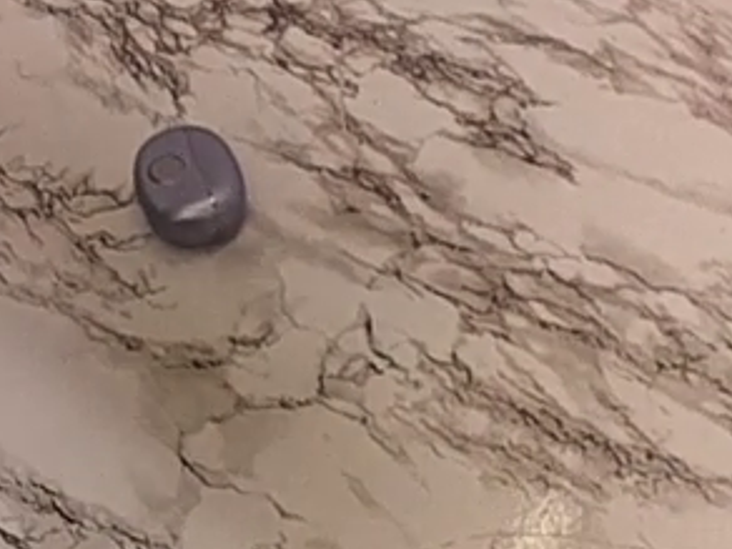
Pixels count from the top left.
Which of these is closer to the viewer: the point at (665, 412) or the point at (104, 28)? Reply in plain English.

Of the point at (665, 412) and the point at (104, 28), the one in front from the camera's view is the point at (665, 412).

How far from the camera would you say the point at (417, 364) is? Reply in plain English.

In this image, the depth of the point at (417, 364) is roughly 35.4 cm.

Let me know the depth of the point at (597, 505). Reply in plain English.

Relative to the camera, the point at (597, 505) sits at a depth of 32.1 cm.

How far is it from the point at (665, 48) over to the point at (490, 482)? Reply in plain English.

Between the point at (665, 48) and the point at (490, 482), the distance is 30.8 cm.

